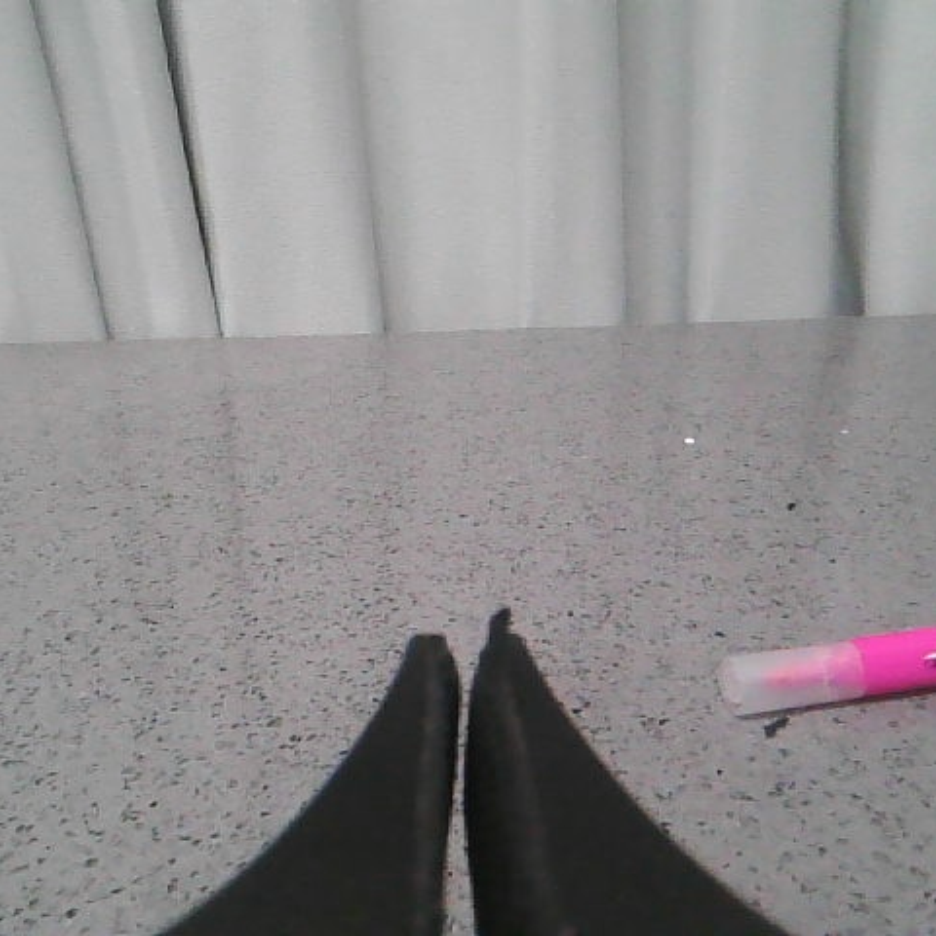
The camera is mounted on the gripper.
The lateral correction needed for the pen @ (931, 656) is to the right.
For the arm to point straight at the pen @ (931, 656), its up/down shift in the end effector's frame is 78 millimetres down.
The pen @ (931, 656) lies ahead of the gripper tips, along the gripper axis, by 126 millimetres.
